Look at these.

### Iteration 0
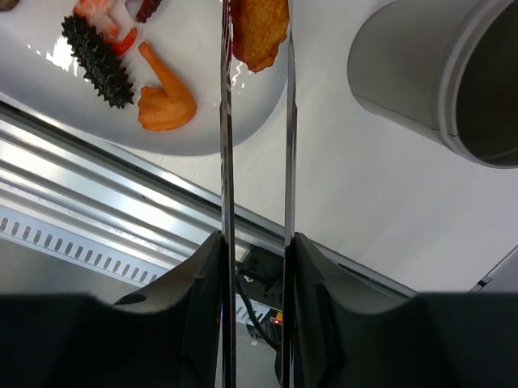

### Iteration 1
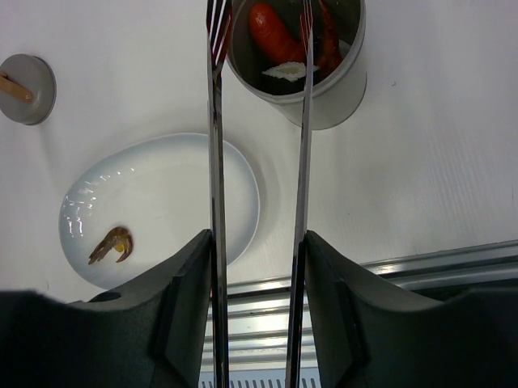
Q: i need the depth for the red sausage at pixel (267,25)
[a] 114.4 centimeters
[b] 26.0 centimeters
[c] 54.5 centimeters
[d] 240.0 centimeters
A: b
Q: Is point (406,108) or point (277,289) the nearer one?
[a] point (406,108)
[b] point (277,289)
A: a
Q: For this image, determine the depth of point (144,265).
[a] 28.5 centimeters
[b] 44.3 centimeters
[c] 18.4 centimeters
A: b
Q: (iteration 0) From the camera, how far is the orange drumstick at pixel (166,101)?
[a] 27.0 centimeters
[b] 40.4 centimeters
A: a
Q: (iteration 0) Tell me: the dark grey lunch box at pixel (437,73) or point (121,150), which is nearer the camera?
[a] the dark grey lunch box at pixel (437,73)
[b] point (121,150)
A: a
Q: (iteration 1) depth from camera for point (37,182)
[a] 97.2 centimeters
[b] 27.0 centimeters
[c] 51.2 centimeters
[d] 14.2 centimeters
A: c
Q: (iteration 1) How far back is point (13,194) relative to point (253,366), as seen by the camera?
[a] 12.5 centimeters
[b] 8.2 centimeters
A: a
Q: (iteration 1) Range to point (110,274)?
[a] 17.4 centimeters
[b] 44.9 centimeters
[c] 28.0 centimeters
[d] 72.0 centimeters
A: b
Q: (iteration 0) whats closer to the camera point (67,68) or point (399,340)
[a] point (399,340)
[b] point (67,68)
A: a
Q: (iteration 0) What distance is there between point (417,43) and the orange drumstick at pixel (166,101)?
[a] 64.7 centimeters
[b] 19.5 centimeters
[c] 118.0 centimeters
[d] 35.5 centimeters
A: b
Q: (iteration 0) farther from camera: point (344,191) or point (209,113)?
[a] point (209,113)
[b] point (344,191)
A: b
